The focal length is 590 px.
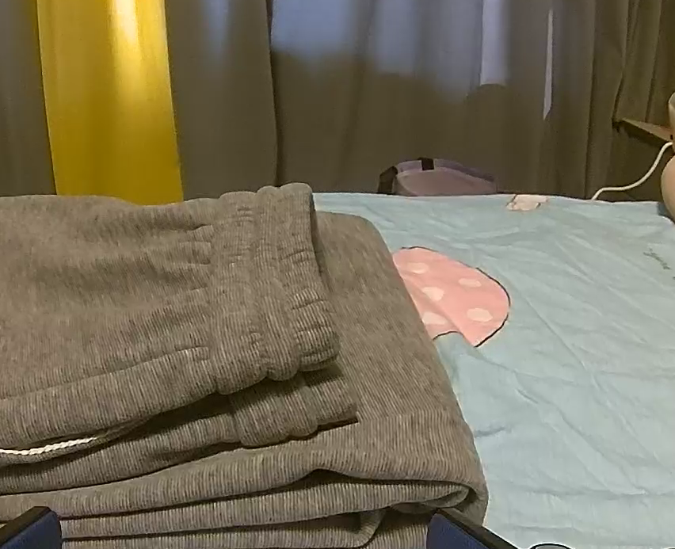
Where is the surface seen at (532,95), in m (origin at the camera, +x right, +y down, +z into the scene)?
(0.437, -0.405, 1.221)

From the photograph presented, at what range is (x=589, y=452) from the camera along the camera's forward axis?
0.854 ft

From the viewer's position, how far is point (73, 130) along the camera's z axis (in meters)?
1.057

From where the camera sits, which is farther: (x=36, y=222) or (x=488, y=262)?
(x=488, y=262)

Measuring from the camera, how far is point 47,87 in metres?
1.020

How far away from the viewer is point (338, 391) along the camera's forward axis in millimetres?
227

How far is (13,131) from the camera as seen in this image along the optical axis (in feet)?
3.361

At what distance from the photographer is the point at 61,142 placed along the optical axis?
1064 millimetres

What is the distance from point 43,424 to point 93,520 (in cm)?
3.9

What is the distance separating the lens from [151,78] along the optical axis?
1.030 metres

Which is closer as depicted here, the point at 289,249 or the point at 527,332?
the point at 289,249

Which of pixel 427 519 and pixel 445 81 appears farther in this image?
pixel 445 81

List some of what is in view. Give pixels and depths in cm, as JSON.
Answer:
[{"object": "yellow strip", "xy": [108, 20], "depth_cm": 98.1}]

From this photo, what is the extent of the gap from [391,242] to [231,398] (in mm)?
261

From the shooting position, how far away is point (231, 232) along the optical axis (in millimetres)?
280

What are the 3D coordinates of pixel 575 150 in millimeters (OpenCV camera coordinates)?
(553, -301, 1271)

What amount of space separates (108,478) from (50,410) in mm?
34

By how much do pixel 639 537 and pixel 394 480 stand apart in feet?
0.398
